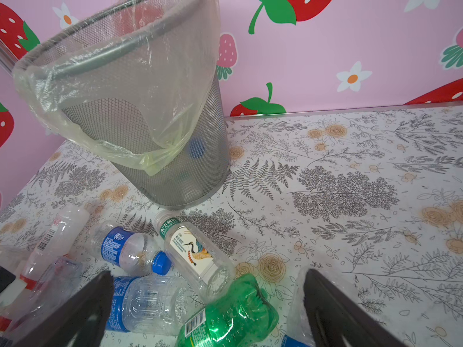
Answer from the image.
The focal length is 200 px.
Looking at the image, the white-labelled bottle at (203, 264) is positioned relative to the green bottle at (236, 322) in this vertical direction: up.
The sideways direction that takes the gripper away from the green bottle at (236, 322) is left.
